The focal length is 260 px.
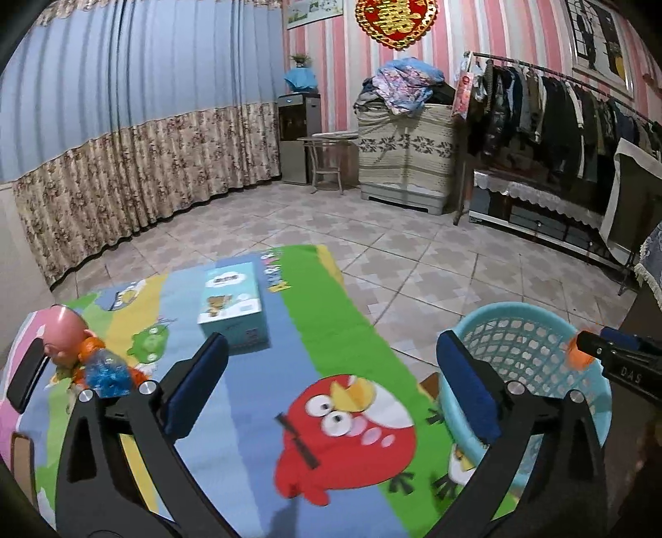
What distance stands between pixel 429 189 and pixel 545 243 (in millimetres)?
1058

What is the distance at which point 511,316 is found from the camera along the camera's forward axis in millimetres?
283

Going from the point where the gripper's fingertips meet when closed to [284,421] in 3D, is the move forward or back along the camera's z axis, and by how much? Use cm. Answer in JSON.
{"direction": "forward", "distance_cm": 6.4}

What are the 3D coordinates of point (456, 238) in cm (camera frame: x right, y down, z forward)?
(82.6, -16.3, 154.5)

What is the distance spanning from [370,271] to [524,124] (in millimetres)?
1370

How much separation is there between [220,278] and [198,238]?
62.91 inches

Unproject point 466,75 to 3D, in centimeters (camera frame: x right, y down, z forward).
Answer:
(92.3, -128.1, 121.2)

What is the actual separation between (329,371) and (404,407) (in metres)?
0.084

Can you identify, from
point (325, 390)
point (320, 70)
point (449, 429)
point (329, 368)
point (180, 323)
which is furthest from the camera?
point (320, 70)

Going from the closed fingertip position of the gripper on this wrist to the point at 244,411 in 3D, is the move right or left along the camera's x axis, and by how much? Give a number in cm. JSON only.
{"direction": "left", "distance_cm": 8.0}

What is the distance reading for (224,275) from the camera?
315 millimetres

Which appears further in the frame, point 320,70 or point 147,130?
point 320,70

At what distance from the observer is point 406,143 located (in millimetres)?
1731

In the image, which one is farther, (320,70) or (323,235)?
(320,70)

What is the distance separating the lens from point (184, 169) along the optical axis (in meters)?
2.025

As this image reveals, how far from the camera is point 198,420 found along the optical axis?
0.608 feet

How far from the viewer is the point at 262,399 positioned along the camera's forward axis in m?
0.212

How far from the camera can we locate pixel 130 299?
1.075ft

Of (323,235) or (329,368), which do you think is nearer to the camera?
(329,368)

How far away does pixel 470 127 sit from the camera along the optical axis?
1.589 m

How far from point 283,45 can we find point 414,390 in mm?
3477

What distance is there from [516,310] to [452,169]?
1789 mm

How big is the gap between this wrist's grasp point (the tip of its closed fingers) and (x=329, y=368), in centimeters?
13.6

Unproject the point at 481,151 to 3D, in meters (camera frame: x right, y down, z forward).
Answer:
(1.038, -0.771, 1.418)

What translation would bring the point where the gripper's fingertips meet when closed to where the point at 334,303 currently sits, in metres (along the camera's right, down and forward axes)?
(0.004, 0.019, 0.203)

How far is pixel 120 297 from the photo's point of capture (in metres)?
0.328

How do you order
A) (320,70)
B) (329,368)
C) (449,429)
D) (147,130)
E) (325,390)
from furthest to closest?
(320,70) → (147,130) → (329,368) → (325,390) → (449,429)
